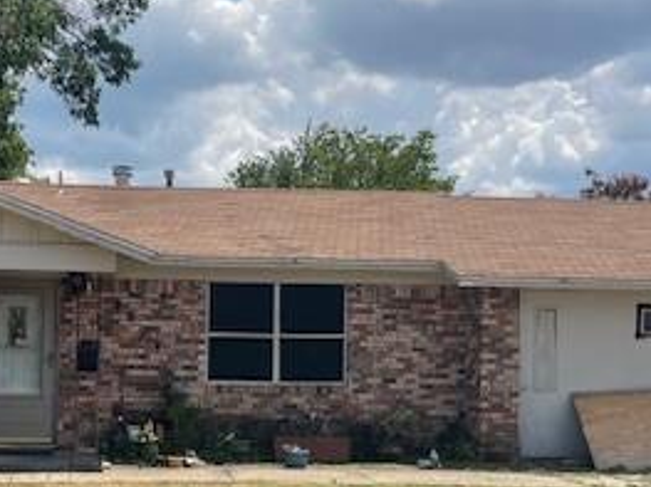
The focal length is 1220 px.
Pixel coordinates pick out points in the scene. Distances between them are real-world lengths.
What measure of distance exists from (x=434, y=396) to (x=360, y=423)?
1.09m

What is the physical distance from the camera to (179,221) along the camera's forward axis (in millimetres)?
17853

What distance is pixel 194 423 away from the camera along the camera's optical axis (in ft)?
51.4

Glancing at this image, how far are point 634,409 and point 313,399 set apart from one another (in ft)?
14.0

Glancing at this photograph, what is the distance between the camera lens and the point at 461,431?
1649cm

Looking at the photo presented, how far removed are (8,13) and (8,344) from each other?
29.6 ft

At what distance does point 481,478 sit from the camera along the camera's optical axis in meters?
14.4

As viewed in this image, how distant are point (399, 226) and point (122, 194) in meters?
4.64

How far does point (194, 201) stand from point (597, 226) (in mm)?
6406

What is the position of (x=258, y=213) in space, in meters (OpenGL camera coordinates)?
(-1.04, 0.45, -18.89)

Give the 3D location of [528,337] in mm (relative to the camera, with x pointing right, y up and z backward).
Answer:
(2710, -1278, -16693)

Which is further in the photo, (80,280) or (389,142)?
(389,142)

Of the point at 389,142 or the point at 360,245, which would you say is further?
the point at 389,142

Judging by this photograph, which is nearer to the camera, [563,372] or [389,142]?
[563,372]

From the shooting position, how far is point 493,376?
16.3 metres

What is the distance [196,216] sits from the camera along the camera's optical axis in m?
18.3

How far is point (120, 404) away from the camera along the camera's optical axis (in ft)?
51.3

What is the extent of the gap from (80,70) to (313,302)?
11320 mm

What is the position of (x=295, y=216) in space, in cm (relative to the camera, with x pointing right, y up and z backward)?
(-47, 41, -1895)

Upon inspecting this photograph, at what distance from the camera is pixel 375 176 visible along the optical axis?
48.5 m

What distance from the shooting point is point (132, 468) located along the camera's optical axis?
14.4m
